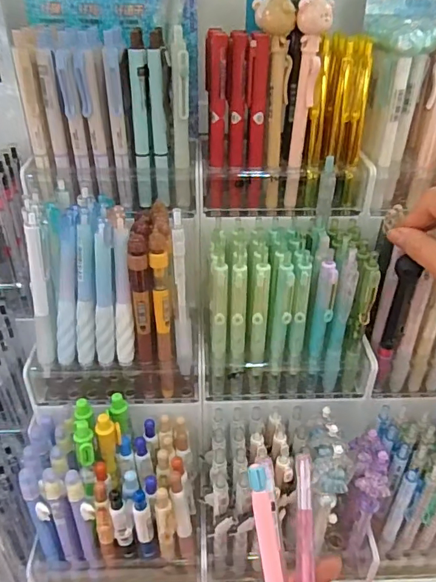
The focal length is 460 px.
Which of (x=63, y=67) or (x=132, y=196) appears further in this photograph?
(x=132, y=196)

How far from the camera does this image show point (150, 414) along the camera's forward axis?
39.0cm

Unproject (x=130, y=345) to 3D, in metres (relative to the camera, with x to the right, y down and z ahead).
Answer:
(-0.069, 0.043, 0.367)

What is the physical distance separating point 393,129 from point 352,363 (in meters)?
0.190

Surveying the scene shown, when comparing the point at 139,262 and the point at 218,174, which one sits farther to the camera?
the point at 218,174

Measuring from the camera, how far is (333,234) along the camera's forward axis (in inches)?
14.92

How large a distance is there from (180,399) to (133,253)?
0.141 metres

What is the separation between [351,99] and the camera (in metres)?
0.351

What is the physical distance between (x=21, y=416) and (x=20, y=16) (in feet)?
1.070

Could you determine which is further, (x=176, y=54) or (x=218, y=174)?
(x=218, y=174)

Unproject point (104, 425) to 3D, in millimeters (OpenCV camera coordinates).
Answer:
(-86, 102, 350)

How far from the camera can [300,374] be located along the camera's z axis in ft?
1.290

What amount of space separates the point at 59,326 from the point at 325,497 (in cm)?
24.3

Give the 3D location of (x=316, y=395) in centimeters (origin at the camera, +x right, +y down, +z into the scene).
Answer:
(8.5, 9.0, 40.1)

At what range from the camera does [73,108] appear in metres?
0.342

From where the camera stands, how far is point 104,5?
375 mm

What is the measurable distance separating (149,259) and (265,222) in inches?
4.14

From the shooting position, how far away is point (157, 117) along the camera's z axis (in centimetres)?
35.5

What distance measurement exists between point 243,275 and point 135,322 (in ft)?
0.301

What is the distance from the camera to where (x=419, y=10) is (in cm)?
37.9

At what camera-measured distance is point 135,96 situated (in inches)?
13.60
